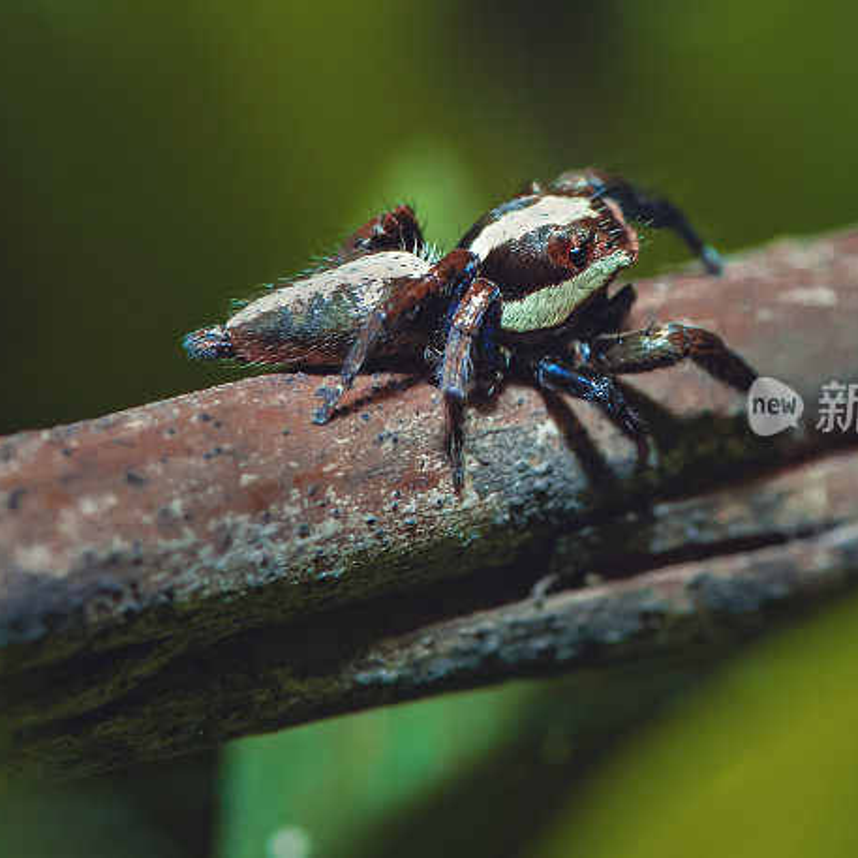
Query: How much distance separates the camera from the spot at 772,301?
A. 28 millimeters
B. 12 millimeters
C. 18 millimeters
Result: A
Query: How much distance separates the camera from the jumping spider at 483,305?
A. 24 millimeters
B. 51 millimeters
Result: A
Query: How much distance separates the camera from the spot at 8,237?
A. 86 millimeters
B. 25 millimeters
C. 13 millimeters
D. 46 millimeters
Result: B
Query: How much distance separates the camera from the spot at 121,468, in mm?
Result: 21 millimeters.
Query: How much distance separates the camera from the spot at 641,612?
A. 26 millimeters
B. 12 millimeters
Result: A
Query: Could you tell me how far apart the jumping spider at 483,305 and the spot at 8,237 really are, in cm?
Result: 0.9 centimeters.
